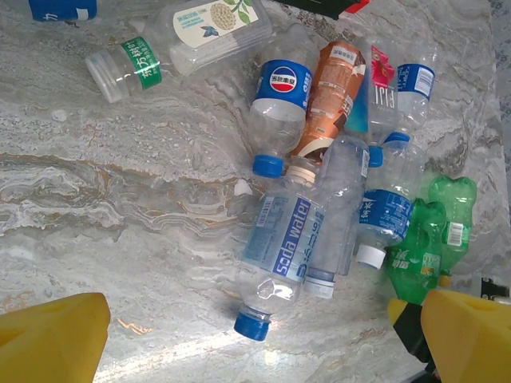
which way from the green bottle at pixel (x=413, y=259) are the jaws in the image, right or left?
left

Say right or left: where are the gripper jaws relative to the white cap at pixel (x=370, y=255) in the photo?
left

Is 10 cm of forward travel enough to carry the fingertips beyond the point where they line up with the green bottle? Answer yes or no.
no

